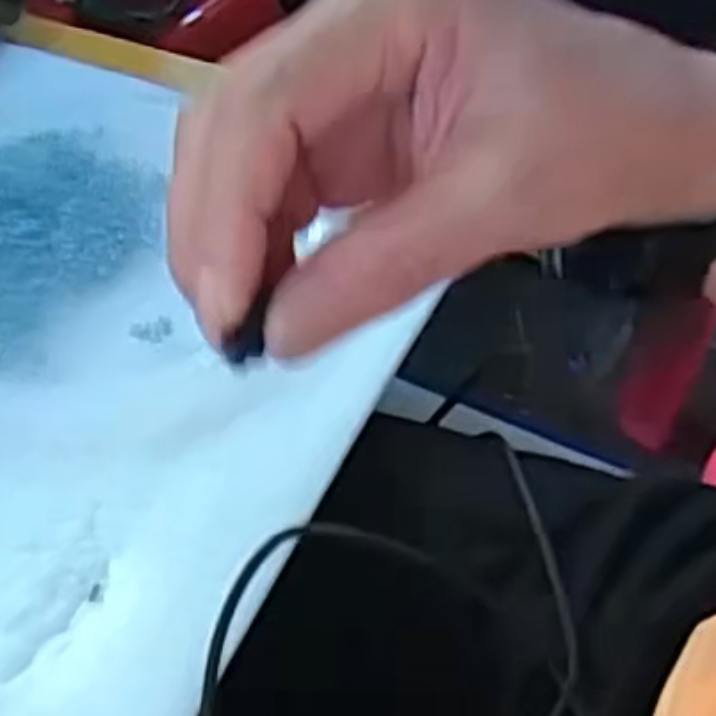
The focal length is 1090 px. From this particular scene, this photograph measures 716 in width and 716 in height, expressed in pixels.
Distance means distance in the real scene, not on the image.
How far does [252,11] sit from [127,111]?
10.68 inches

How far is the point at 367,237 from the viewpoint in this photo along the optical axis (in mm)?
223

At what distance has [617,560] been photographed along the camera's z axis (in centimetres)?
48.1

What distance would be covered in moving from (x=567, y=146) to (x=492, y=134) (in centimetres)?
1.7

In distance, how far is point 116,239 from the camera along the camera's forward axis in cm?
55.9

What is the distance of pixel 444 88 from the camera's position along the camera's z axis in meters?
0.233

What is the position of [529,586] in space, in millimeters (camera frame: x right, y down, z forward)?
(72, 97, 477)

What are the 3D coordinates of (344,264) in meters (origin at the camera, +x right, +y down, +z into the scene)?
(-0.003, -0.019, 0.221)

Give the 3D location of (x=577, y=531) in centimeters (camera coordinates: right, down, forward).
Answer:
(9.6, 7.6, 49.5)

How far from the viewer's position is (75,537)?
1.445 ft

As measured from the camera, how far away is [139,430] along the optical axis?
47.1 cm

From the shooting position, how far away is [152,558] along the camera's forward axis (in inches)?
17.20

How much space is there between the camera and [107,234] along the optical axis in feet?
1.838

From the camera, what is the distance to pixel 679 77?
266mm
